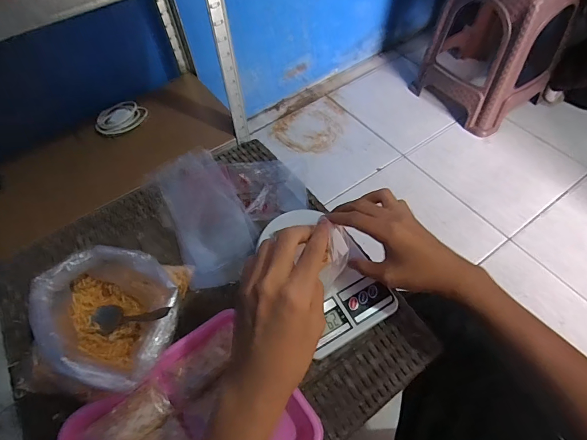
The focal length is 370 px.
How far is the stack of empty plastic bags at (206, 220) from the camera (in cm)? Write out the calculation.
Edge pixels: (188, 153), (233, 282)
Real size ≈ 20.5 cm
Size in pixels = sqrt((233 - 188)^2 + (282 - 153)^2) = 137 px
Distance = focal length * real size / size in pixels = 370 * 20.5 / 137 = 55.4 cm
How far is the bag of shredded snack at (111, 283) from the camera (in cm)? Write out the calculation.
Edge pixels: (30, 287), (188, 287)
Real size ≈ 17.9 cm
Size in pixels = 188 - 30 = 158 px
Distance = focal length * real size / size in pixels = 370 * 17.9 / 158 = 41.9 cm
